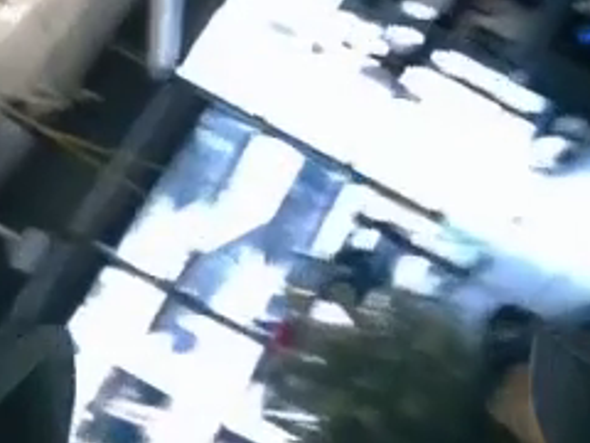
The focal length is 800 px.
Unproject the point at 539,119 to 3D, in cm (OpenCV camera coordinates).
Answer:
(117.5, -49.2, 393.7)

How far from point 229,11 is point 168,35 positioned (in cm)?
36.9

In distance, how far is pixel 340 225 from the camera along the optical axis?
4316 millimetres

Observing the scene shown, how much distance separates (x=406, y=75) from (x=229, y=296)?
149.7cm

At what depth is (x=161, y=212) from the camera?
14.179 ft

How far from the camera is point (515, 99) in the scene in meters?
4.13

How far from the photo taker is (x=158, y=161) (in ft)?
14.32

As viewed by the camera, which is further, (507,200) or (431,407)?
(507,200)

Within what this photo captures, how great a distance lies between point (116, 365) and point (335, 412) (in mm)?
3770

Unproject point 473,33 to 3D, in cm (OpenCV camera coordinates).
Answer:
(89.7, -95.2, 411.5)

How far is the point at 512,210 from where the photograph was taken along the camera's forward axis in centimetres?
425.1

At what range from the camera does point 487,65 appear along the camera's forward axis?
4145 mm

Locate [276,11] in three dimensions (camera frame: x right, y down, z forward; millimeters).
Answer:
(-107, -1155, 4412)

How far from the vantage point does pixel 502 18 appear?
13.297 feet

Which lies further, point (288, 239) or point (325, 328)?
point (288, 239)

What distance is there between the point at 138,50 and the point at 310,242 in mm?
1453

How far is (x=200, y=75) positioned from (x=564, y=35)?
1.90 meters

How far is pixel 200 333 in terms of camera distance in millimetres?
4191

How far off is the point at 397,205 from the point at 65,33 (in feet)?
6.65

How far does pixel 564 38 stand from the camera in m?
3.68

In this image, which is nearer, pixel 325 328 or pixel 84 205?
pixel 325 328
